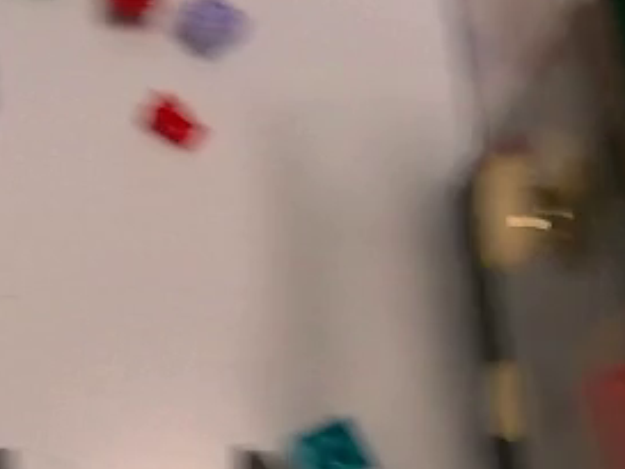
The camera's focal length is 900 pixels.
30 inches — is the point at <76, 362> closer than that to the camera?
yep
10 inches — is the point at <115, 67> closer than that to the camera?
nope
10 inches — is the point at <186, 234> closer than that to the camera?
nope
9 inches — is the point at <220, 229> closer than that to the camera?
nope
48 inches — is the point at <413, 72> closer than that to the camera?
yep
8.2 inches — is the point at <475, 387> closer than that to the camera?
nope
